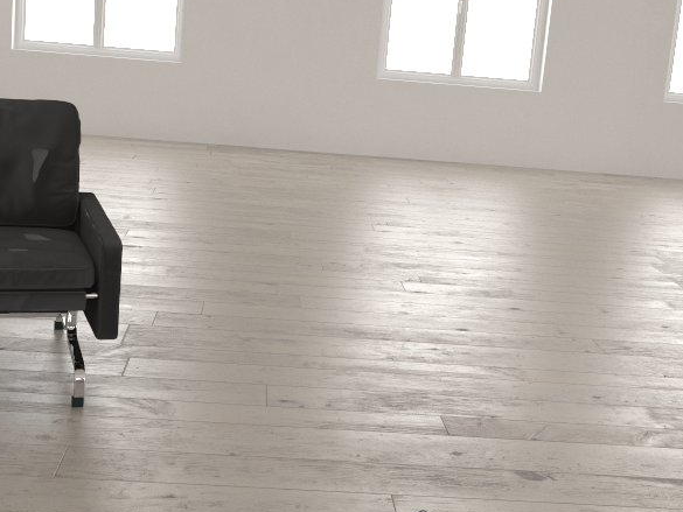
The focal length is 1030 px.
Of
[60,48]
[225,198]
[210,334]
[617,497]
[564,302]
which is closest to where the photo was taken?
[617,497]

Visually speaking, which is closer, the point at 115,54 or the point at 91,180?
the point at 91,180

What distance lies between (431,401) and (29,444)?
1.47 metres

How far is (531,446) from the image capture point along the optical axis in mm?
3559

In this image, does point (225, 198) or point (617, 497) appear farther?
point (225, 198)

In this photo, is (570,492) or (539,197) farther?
(539,197)

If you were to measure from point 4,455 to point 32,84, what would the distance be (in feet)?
26.7

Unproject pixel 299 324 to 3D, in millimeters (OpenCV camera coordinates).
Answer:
(-191, 311, 4705)

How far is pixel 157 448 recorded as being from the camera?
3.27 metres

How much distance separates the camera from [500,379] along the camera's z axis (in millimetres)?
4208

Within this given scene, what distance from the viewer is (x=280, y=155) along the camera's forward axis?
1039 cm

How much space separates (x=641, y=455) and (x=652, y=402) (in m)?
0.57

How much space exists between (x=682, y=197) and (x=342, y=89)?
3.59 metres

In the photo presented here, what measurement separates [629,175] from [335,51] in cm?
348

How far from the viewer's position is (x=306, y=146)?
10947 millimetres

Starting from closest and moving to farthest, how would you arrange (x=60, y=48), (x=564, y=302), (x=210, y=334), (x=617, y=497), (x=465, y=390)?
(x=617, y=497) → (x=465, y=390) → (x=210, y=334) → (x=564, y=302) → (x=60, y=48)

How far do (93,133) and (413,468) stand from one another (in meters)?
8.21

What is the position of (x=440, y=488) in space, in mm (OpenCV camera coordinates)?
(300, 702, 3175)

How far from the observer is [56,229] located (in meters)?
4.00

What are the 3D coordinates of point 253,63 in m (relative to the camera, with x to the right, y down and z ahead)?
(-0.92, -2.02, 10.71)

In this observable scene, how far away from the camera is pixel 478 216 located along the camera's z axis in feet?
25.9

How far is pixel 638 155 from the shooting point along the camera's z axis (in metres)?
11.2

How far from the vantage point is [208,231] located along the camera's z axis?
6510mm
